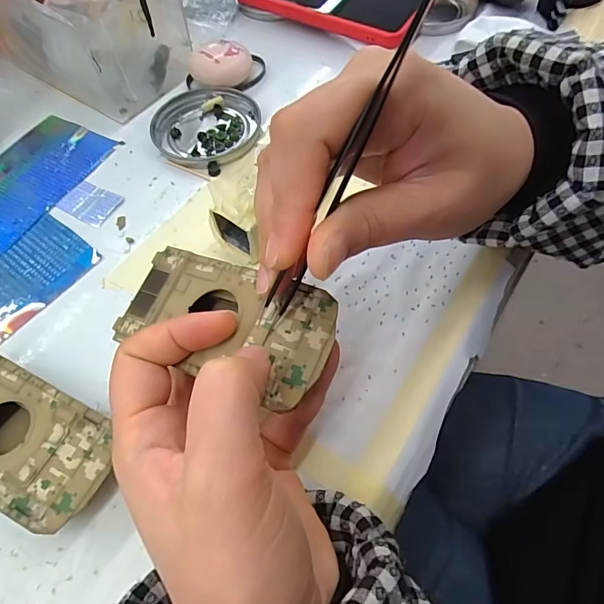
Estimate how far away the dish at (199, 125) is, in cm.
31.9
